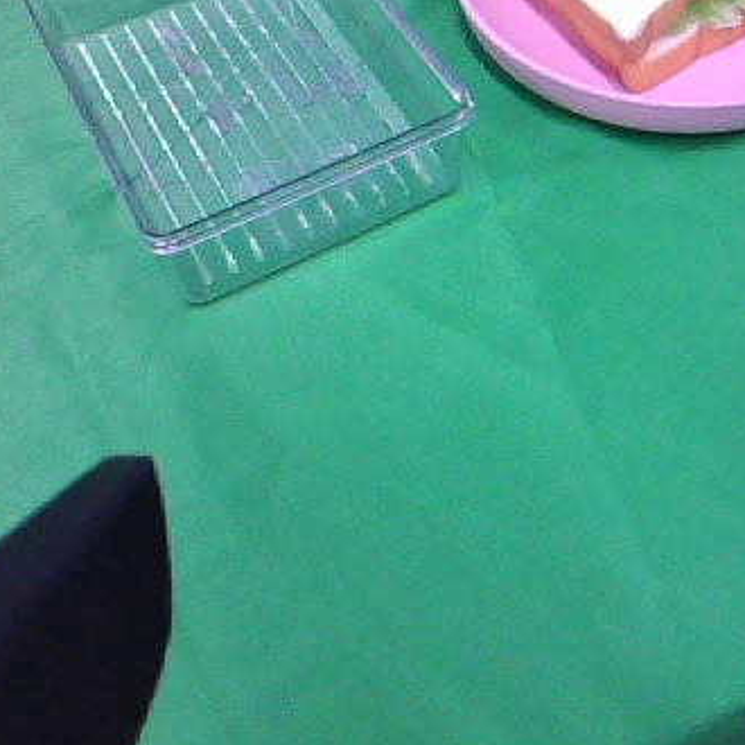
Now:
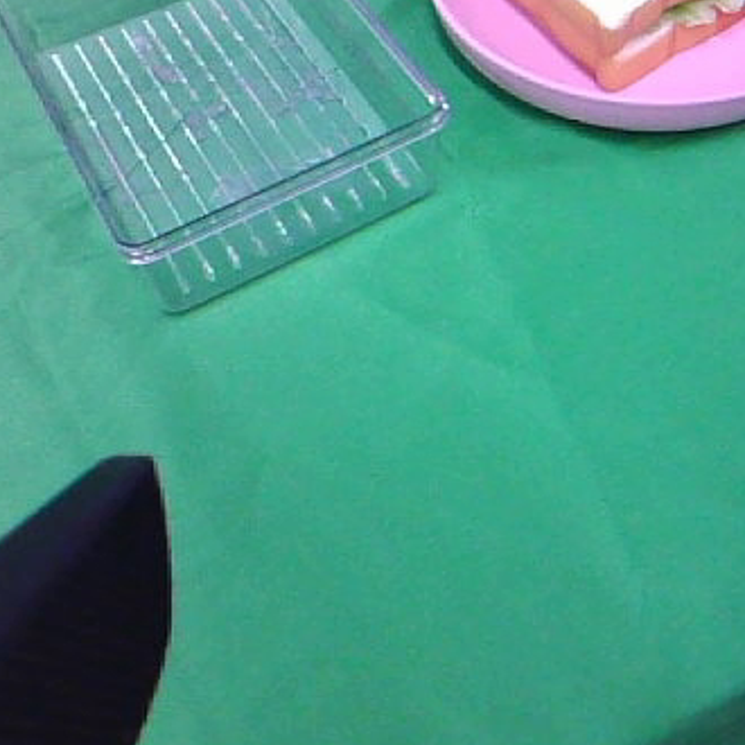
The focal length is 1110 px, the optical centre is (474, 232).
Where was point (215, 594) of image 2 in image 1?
[233, 586]
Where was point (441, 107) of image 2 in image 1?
[466, 104]
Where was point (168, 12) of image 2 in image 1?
[193, 4]
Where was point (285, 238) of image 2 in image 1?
[308, 231]
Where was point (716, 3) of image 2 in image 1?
[742, 5]
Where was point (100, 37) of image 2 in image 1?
[126, 27]
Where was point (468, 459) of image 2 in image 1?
[487, 457]
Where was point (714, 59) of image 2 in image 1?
[740, 63]
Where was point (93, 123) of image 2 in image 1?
[118, 112]
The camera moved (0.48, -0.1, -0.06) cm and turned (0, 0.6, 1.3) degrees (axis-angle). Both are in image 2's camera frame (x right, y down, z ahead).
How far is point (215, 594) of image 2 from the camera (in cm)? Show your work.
Match in image 1: (233, 586)
Lens distortion: small
Corrected for the turn = (233, 586) rotated by (0, -0.6, -1.3) degrees = (229, 592)
Shift in x = 229 - 215 = 14 px
Pixels from centre = 229 - 474 = -245 px
Depth = (focal length * move right - pixels from centre * move ahead) / shift = (1110 * 0.48 - (-245) * (-0.06)) / 14 = (532.8 - 14.7) / 14 = 518.1 / 14 = 37.0 cm
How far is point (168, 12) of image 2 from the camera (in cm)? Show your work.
Match in image 1: (193, 4)
Lens distortion: small
Corrected for the turn = (193, 4) rotated by (0, -0.6, -1.3) degrees = (175, 10)
Shift in x = 175 - 168 = 7 px, too small to triangulate
Depth ~ 53.9 cm
